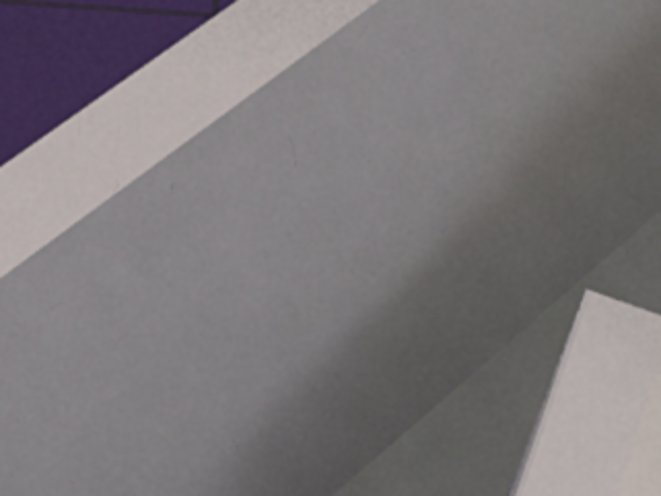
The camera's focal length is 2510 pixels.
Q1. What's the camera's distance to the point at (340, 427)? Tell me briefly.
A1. Roughly 45.8 cm from the viewpoint.

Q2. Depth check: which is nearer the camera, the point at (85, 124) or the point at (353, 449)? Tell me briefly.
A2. The point at (85, 124) sits closer.

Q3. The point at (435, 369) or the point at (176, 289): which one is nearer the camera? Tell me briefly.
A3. The point at (176, 289) is nearer.

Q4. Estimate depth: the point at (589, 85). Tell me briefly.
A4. That's 43.5 cm.

